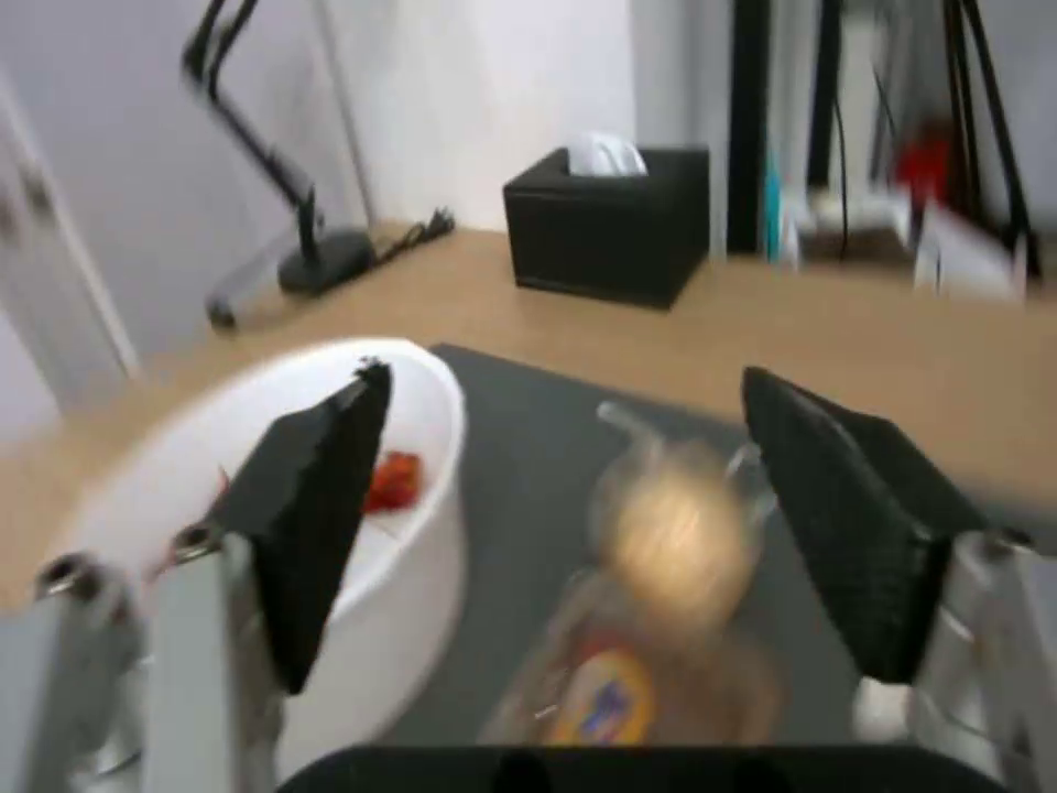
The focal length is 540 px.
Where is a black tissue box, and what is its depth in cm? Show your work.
Pixel: (611, 238)
Edges: (508, 225), (708, 229)
Size in pixels = sqrt((708 - 508)^2 + (229 - 225)^2) = 200 px
Physical size ≈ 22.6 cm
Distance = focal length * physical size / size in pixels = 540 * 22.6 / 200 = 61.0 cm
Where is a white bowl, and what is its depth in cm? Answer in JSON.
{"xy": [394, 615], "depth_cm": 25.9}
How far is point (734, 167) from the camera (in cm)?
71.6
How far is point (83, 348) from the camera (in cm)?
82.8
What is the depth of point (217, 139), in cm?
100.0
